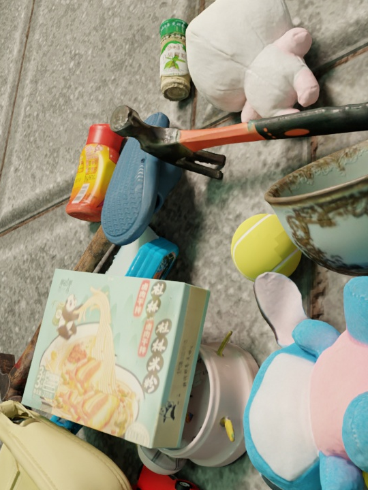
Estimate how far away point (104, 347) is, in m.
0.58
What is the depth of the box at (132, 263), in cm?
73.7
